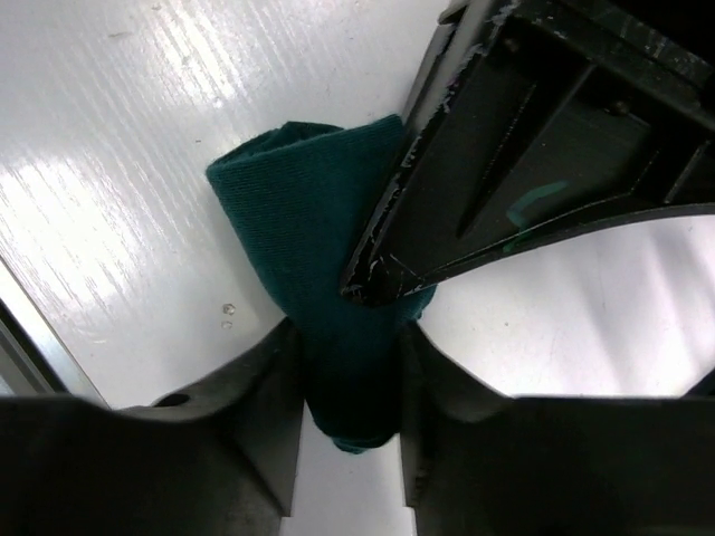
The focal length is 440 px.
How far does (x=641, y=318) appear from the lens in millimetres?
214

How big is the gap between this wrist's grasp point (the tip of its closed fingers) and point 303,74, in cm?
8.7

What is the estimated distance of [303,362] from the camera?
0.115 metres

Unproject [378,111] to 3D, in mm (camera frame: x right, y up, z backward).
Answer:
(4, 57, -162)

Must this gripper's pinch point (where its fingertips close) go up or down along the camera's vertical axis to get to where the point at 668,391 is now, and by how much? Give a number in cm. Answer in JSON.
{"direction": "down", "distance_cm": 4.6}

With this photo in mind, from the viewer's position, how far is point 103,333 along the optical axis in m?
0.132

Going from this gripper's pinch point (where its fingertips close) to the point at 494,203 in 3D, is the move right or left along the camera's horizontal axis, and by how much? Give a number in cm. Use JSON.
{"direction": "right", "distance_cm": 3.8}

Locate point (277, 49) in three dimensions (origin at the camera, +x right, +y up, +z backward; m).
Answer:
(-0.030, 0.074, -0.149)

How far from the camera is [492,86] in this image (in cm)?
9.5

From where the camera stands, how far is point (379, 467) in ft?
0.543

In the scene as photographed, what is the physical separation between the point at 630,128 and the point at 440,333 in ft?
0.322

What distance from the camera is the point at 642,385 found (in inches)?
8.47

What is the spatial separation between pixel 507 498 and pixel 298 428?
0.085m

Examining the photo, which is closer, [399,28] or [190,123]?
[190,123]

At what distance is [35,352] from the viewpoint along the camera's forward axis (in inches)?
4.97

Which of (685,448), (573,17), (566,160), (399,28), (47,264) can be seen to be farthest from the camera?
(399,28)

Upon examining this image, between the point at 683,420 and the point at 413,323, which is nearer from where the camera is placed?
the point at 683,420

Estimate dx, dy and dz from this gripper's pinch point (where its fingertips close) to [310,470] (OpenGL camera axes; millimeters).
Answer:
(-15, -55, -7)

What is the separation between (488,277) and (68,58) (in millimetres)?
162

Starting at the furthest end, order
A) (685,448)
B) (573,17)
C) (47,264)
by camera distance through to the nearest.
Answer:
1. (47,264)
2. (573,17)
3. (685,448)

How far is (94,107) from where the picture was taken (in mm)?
130

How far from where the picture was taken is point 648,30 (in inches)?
3.38

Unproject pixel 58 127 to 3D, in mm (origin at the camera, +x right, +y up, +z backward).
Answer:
(-90, 40, -127)

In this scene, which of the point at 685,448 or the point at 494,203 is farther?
the point at 494,203

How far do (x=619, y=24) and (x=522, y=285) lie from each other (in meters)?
0.118

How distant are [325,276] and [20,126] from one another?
0.322 feet

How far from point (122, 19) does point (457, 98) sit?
10.8 cm
